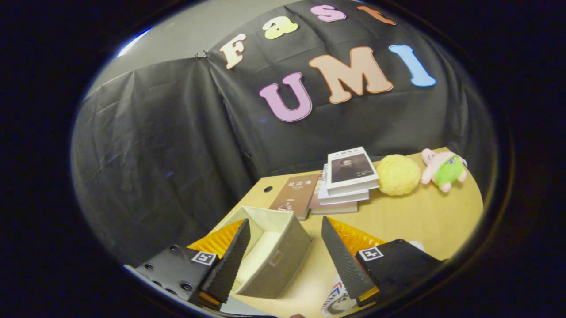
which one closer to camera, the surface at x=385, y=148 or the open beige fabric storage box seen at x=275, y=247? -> the open beige fabric storage box seen at x=275, y=247
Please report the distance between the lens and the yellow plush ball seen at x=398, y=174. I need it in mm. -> 360 mm
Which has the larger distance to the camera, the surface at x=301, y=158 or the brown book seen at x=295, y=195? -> the surface at x=301, y=158
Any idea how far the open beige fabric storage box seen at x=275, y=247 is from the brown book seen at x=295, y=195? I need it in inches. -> 14.3 in
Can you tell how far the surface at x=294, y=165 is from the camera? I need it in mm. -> 1050 mm
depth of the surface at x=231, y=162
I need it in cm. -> 99.6 cm
